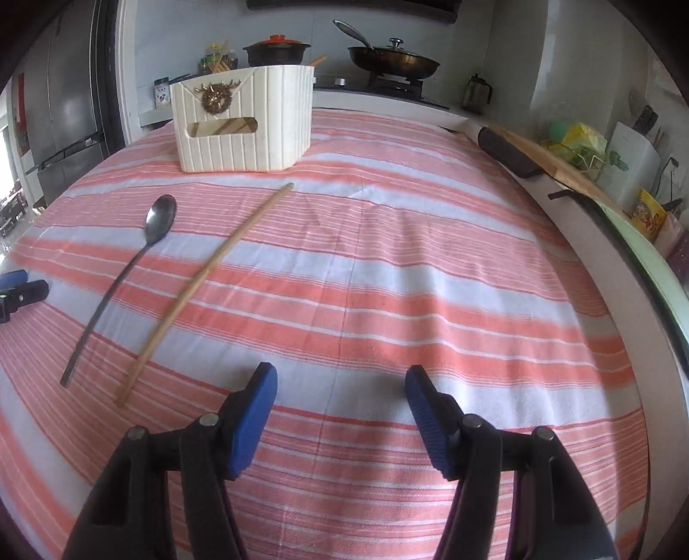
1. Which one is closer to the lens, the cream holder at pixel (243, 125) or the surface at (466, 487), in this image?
That's the surface at (466, 487).
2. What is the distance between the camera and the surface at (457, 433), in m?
About 0.069 m.
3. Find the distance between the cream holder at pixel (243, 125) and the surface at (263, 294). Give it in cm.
Somewhere around 20.4 cm.
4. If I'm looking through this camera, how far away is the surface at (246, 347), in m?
I'd estimate 0.131 m.
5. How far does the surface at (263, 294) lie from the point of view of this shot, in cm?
Looks like 15.5 cm.
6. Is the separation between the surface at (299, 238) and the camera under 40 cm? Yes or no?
Yes.
